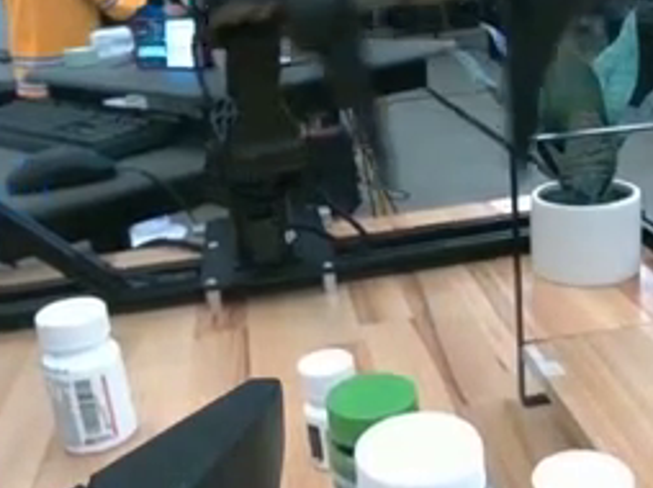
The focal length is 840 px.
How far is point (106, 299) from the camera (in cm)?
75.5
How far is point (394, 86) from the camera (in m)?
1.236
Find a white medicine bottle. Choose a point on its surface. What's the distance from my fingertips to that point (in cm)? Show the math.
Where the fingertips would meet: at (490, 409), depth ≈ 10.9 cm
White medicine bottle: at (86, 373), depth ≈ 52.5 cm
Forward = object depth - fingertip depth = 52.5 - 10.9 = 41.6 cm
Right of the fingertips ≈ -21.4 cm
Down from the fingertips ≈ 4.9 cm
Total distance = √(forward² + right² + down²) = √(41.6² + (-21.4)² + 4.9²) = 47.0 cm
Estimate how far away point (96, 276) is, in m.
0.750
